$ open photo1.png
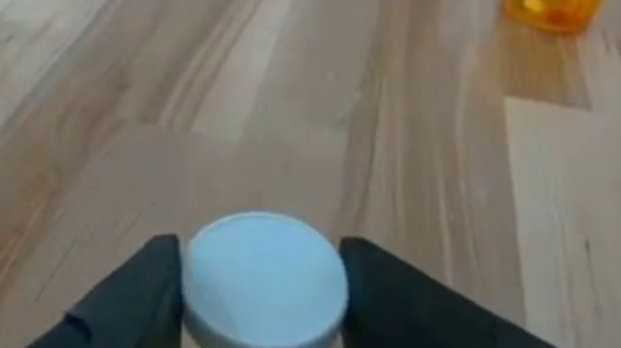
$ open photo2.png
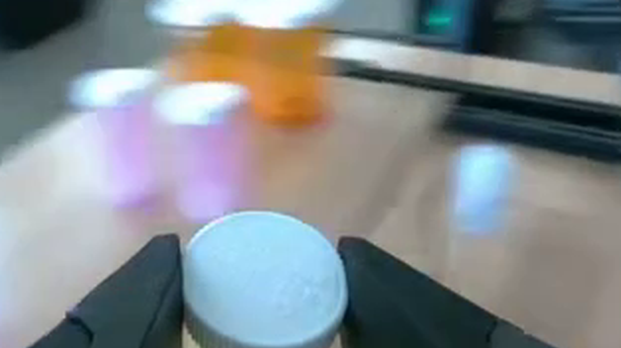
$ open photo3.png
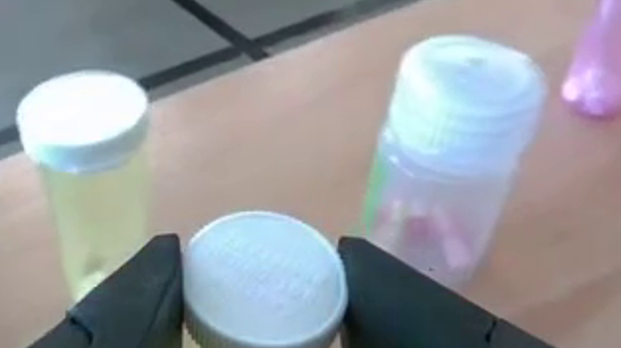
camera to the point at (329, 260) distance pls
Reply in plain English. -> 104 mm, roughly.
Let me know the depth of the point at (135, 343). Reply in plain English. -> It's 67 mm away.
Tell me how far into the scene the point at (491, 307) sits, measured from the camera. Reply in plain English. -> Its depth is about 179 mm.
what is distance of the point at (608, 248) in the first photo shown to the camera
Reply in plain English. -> Around 202 mm.
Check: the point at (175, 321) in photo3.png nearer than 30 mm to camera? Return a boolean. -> False
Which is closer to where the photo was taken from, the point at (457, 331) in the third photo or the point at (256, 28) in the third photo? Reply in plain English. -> Going with the point at (457, 331) in the third photo.
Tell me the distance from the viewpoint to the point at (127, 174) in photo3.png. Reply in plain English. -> It's 133 mm away.
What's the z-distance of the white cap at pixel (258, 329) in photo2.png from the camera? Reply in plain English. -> The white cap at pixel (258, 329) in photo2.png sits about 94 mm away.
